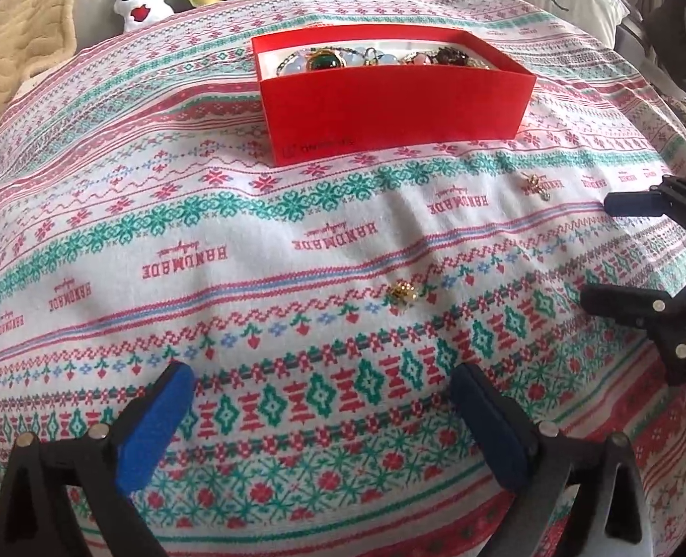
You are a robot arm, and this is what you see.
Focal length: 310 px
the point at x=290, y=491–the patterned blanket @ x=185, y=205 distance: 12.8 centimetres.
the patterned blanket @ x=185, y=205 depth: 12.8 centimetres.
measured depth of the red box @ x=399, y=111: 15.2 centimetres.
the point at x=228, y=65 camera distance: 21.6 centimetres.
